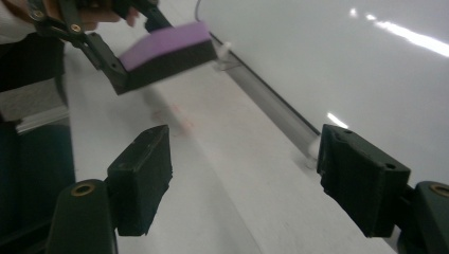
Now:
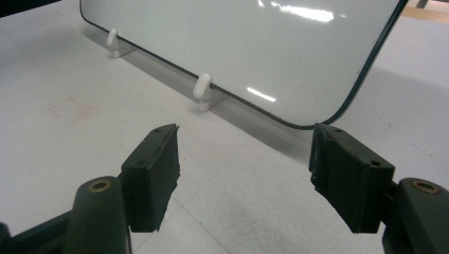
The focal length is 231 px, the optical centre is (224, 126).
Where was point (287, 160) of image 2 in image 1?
out of view
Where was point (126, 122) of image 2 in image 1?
[226, 153]
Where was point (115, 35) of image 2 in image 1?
[228, 50]
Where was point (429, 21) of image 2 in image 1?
out of view
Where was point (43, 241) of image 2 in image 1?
on the gripper
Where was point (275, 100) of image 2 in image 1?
hidden
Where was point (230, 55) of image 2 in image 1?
[369, 125]
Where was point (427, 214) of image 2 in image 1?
on the gripper
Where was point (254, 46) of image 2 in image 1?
[409, 128]
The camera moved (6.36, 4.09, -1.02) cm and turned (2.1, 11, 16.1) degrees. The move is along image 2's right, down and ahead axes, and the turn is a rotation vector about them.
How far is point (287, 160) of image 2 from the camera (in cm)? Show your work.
Match in image 1: out of view, so can't triangulate
Depth ≈ 17.7 cm
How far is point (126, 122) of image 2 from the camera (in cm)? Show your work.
Match in image 1: (226, 153)
Lens distortion: small
With the camera's turn undone = (226, 153) rotated by (-2.1, -11, -16.1) degrees = (190, 167)
Parallax in x = 190 − 126 = 64 px
Pixels from centre = 190 − 224 = -34 px
Depth = (focal length × move right − pixels from centre × move ahead) ÷ parallax = (231 × 6.36 − (-34) × (-1.02)) ÷ 64 = (1469.16 − 34.68) ÷ 64 = 1434.48 ÷ 64 = 22.4 cm
